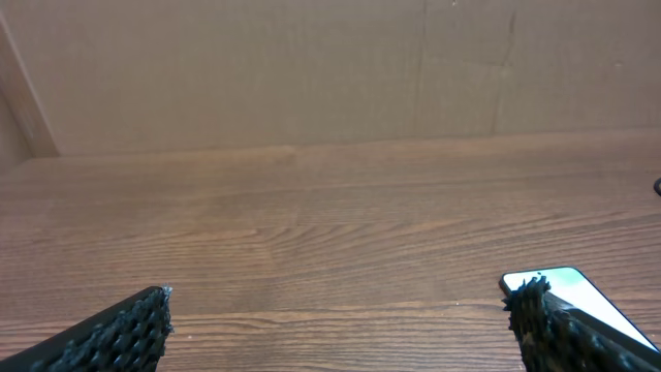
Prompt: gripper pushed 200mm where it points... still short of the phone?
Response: Nope.

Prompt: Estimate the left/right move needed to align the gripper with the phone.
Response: Probably 220mm to the right.

